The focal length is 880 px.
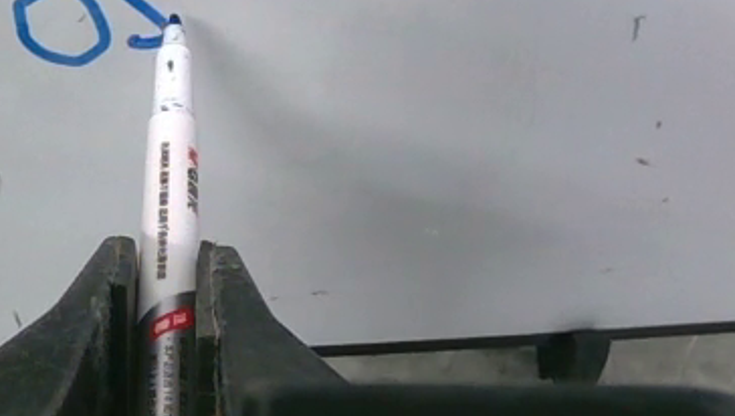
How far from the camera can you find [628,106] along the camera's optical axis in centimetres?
25.0

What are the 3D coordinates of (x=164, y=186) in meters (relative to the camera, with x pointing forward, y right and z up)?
(0.149, -0.036, 0.004)

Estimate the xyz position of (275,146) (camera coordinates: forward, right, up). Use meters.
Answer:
(0.233, -0.025, 0.017)

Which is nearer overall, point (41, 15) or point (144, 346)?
point (144, 346)

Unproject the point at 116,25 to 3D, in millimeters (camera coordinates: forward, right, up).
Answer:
(199, -60, 43)

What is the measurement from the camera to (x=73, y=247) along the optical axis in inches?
9.57

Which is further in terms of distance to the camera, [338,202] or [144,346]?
[338,202]

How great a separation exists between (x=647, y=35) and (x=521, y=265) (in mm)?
83

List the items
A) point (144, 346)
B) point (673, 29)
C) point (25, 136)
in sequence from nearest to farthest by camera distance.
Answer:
point (144, 346) < point (25, 136) < point (673, 29)

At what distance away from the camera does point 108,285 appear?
0.12 m

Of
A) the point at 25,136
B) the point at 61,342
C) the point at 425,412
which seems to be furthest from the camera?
the point at 25,136

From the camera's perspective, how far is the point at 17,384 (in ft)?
0.28

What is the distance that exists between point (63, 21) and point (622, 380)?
0.25 meters

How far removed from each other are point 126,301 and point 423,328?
184 millimetres

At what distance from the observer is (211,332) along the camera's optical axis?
105mm

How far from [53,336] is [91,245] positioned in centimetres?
15.1

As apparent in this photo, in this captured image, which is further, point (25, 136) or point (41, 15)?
point (25, 136)

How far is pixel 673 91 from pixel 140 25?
14.3 centimetres

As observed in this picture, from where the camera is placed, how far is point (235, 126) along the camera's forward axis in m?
0.23

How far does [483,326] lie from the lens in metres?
0.30

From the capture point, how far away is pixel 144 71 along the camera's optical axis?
0.688ft

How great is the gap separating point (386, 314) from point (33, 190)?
0.12 meters

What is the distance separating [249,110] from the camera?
224 mm
